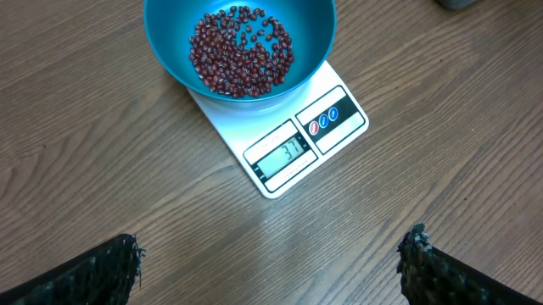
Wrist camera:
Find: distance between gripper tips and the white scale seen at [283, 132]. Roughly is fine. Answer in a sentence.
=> The gap from the gripper tips to the white scale is around 9 inches.
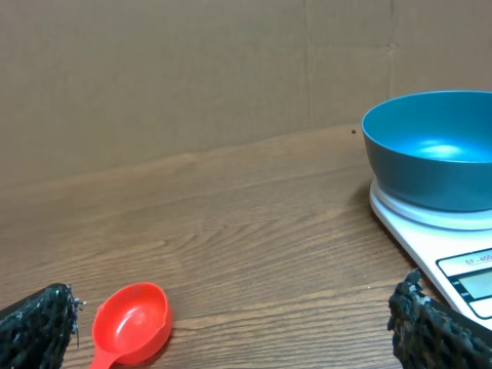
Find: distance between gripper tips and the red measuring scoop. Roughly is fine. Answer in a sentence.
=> The gap from the gripper tips to the red measuring scoop is around 9 inches.
